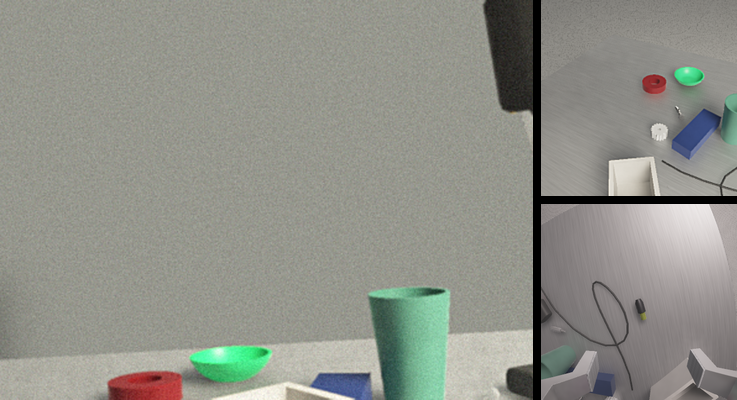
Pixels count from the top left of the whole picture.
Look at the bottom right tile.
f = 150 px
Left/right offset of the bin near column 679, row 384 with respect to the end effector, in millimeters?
right: 70
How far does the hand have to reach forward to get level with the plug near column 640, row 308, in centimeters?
15.1
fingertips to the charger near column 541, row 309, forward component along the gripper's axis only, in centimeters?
18.2
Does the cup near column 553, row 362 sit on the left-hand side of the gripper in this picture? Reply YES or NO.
YES
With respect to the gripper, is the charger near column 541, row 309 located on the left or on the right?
left
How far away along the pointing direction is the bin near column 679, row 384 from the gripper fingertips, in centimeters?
8.2
